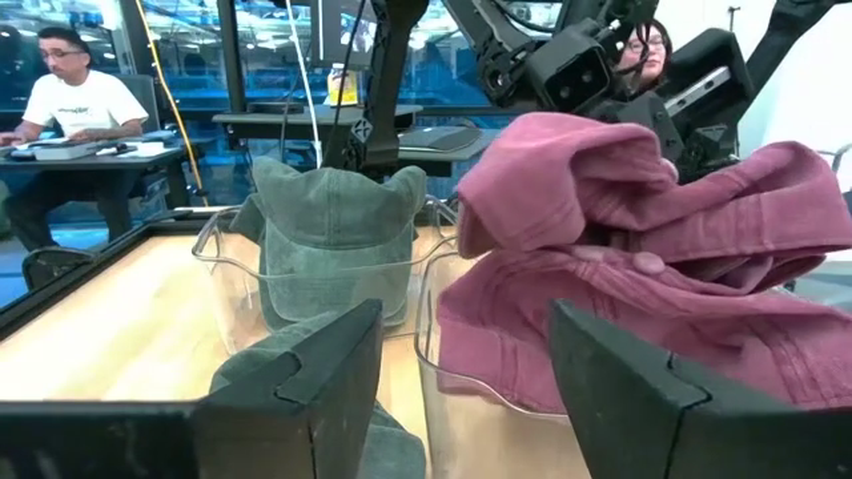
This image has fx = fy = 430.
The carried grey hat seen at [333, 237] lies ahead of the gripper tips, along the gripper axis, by 310 mm.
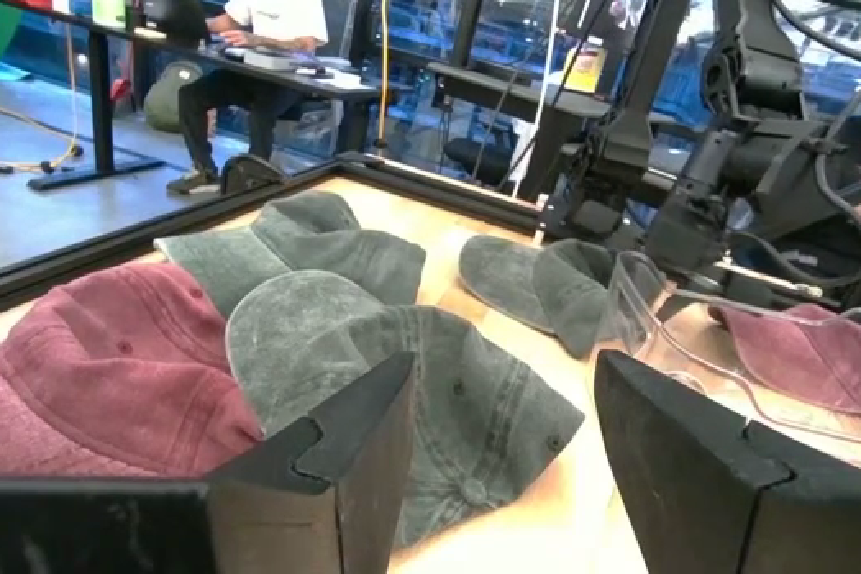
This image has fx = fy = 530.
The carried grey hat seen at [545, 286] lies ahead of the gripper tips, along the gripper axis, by 384 mm.
